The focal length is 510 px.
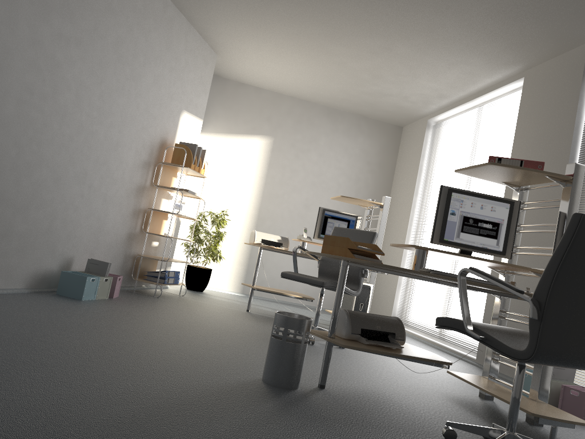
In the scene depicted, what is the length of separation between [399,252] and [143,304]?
3.83 metres

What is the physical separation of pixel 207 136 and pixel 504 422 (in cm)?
545

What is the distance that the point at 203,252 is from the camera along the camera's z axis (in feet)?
21.4

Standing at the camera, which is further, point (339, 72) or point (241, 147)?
point (241, 147)

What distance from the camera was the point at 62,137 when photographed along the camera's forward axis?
13.2 ft

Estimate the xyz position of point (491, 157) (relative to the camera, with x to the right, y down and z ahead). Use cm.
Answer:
(125, -39, 319)

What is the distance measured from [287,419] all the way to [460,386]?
203 centimetres

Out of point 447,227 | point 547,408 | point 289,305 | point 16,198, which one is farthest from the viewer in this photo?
point 289,305

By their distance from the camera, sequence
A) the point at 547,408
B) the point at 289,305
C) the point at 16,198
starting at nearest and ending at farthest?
the point at 547,408
the point at 16,198
the point at 289,305

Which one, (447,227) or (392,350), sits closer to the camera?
(392,350)

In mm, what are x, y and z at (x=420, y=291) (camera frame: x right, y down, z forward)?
(1676, 941, 6650)

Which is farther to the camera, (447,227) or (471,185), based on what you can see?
(471,185)

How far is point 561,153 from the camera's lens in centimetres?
439

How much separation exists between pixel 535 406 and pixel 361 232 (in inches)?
86.1

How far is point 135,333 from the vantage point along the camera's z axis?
10.6 ft

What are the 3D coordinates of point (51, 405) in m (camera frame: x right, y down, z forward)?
(-0.84, 0.65, 1.77)

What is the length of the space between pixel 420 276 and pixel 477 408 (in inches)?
38.8

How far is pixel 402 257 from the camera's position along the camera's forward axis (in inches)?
273

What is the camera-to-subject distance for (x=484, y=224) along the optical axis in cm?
318

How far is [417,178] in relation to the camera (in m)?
7.03

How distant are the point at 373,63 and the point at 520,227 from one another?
296cm

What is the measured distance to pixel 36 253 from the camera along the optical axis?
13.1 feet

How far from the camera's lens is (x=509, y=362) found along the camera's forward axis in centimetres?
447
